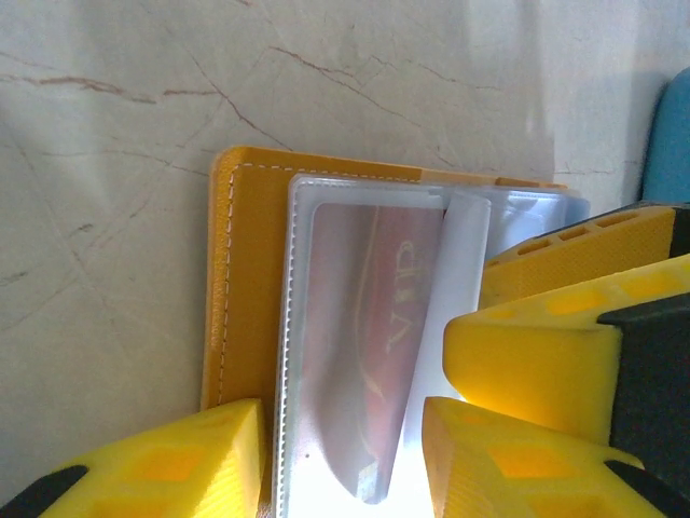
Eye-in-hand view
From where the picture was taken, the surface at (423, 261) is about 11.4 centimeters away.
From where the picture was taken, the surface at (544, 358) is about 7.5 centimeters away.
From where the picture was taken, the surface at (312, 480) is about 10.1 centimeters away.
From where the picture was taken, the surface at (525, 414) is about 8.0 centimeters away.
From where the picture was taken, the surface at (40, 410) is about 6.8 centimeters away.
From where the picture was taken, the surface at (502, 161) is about 14.9 centimeters away.
